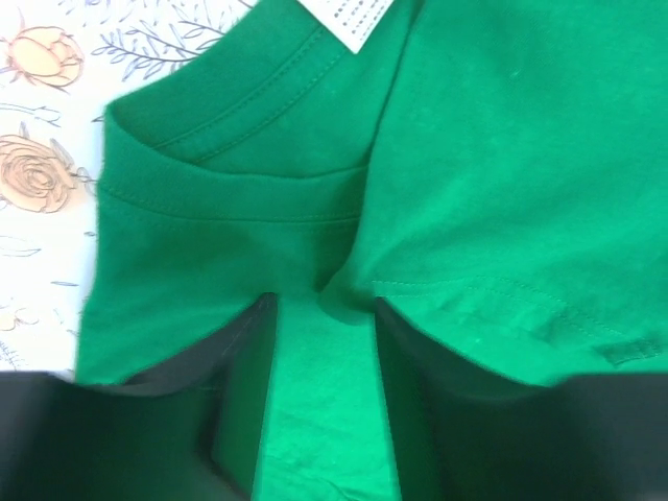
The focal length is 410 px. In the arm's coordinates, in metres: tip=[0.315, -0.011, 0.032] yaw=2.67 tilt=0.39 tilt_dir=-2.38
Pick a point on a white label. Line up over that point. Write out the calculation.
White label: pixel (351, 20)
Going straight down, the gripper lands at: (317, 281)
Gap right in the picture ≈ 0.009 m
Gap up in the picture ≈ 0.090 m
Picture right, in the arm's axes = (cos(yaw), sin(yaw)) = (cos(2.67), sin(2.67)) = (-0.891, 0.454)
Picture up, in the arm's axes = (-sin(yaw), cos(yaw)) = (-0.454, -0.891)
Move = gap right · picture right + gap up · picture up = 0.009 · (-0.891, 0.454) + 0.090 · (-0.454, -0.891) = (-0.049, -0.076) m
Goal = tip + move = (0.315, -0.011) + (-0.049, -0.076) = (0.266, -0.087) m
Length of the move = √((-0.049)² + (-0.076)²) = 0.090 m
Lined up already (within 0.02 m)? 0.090 ≥ 0.02, so no
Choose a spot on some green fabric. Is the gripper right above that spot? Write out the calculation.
Green fabric: pixel (464, 171)
Going straight down, the gripper lands at: (317, 281)
Gap right in the picture ≈ 0.051 m
Gap up in the picture ≈ 0.045 m
Picture right, in the arm's axes = (cos(yaw), sin(yaw)) = (cos(2.67), sin(2.67)) = (-0.891, 0.454)
Picture up, in the arm's axes = (-sin(yaw), cos(yaw)) = (-0.454, -0.891)
Move = gap right · picture right + gap up · picture up = 0.051 · (-0.891, 0.454) + 0.045 · (-0.454, -0.891) = (-0.066, -0.017) m
Goal = tip + move = (0.315, -0.011) + (-0.066, -0.017) = (0.249, -0.028) m
Length of the move = √((-0.066)² + (-0.017)²) = 0.068 m
Lined up (within 0.02 m)? 0.068 ≥ 0.02, so no
